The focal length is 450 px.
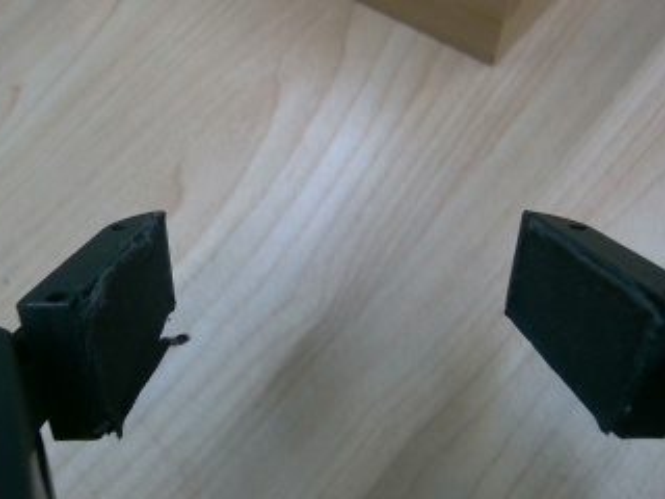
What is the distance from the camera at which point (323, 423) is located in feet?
0.39

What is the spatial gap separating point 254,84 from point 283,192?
50mm

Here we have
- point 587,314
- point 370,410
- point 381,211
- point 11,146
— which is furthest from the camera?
point 11,146

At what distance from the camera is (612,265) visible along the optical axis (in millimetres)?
64

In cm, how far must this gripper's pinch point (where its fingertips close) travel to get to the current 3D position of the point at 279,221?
4.1

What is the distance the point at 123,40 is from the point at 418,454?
0.20m

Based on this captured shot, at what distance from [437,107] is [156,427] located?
133 mm

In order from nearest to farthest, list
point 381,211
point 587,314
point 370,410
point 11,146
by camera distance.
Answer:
1. point 587,314
2. point 370,410
3. point 381,211
4. point 11,146

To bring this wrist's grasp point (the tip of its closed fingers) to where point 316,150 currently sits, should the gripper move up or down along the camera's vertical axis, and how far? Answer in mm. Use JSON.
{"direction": "up", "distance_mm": 29}

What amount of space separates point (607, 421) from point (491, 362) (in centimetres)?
5.9

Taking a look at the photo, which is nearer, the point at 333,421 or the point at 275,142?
the point at 333,421

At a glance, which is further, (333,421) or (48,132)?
(48,132)

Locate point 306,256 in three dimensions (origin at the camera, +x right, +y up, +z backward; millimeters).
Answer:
(-8, -2, -139)

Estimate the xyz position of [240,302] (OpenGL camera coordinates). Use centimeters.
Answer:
(-2.8, -1.6, -13.6)

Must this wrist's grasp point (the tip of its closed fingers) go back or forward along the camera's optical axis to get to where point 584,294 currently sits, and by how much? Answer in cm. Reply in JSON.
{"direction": "back", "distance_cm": 4.0}

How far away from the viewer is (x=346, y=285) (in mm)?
134

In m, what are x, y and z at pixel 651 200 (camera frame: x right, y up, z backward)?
(0.090, 0.014, -0.132)

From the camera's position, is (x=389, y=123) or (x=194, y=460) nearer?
(x=194, y=460)

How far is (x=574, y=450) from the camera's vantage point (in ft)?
0.36

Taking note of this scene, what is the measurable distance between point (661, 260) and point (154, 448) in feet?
0.48

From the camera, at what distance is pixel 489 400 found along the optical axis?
117mm

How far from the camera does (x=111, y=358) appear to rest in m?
0.07

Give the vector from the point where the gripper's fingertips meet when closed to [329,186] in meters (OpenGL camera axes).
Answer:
(0.000, 0.016, -0.040)

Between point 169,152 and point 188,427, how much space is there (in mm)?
95

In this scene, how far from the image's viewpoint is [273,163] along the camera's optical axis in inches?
6.07

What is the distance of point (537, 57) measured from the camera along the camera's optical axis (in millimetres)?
156

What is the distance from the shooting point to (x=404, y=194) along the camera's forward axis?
143 mm
